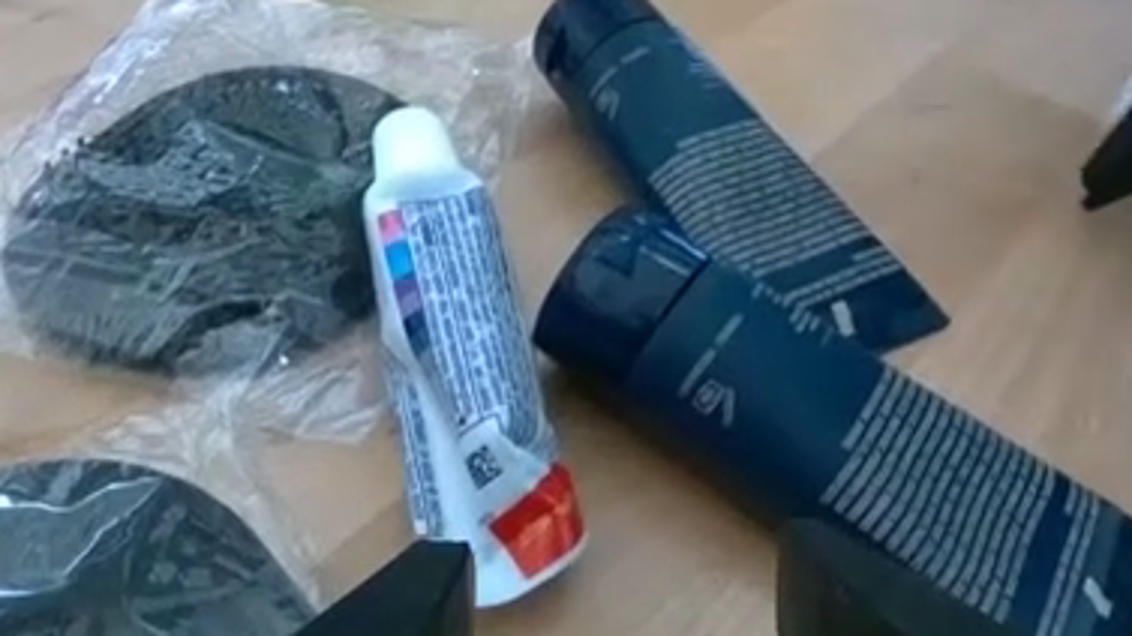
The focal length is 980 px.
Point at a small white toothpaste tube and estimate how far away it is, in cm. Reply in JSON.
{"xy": [460, 361], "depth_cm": 14.0}
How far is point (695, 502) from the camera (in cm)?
15.2
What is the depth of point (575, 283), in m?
0.147
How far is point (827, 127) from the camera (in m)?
0.229
